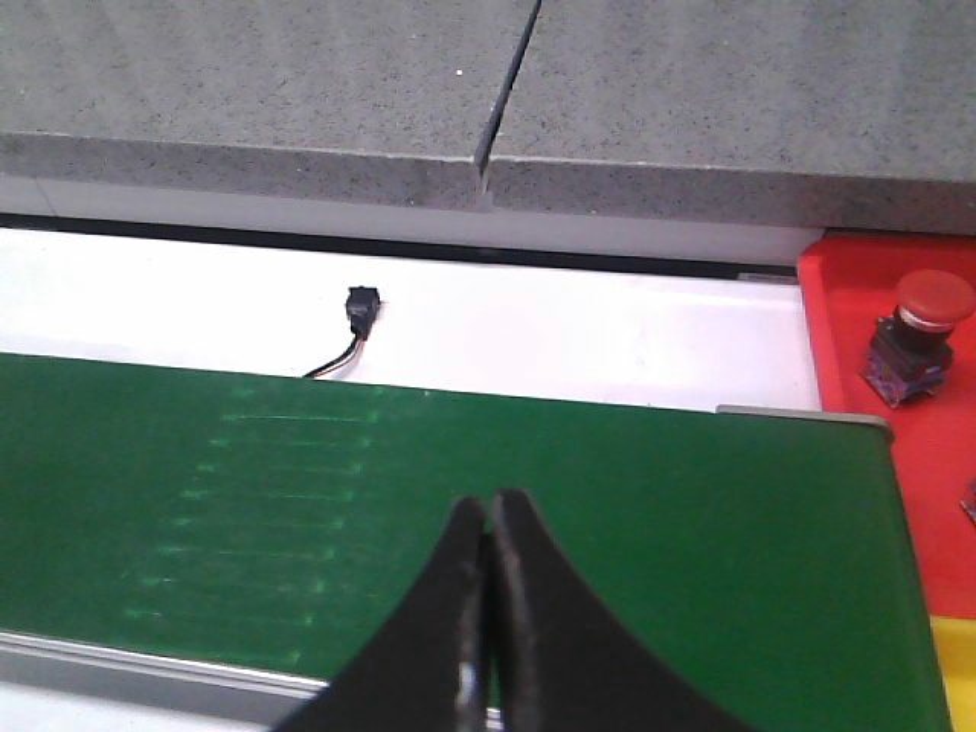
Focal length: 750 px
- tool tip to the red tray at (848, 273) along axis: 382 millimeters.
- distance from fingertips to the connector: 409 millimeters.
- L/R of the green conveyor belt w.r.t. gripper: Left.
- side shift to align with the red tray: 231 millimeters right.
- the red cap ahead of fingertips along the gripper's pointing direction: 276 millimeters.
